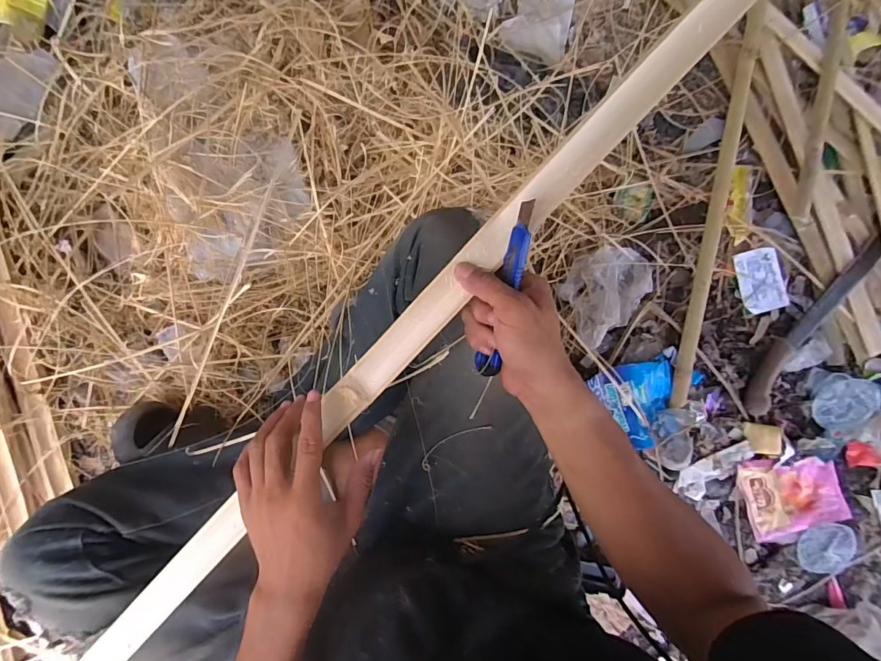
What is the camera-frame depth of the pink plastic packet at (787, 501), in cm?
74.2
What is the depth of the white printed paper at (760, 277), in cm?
75.6
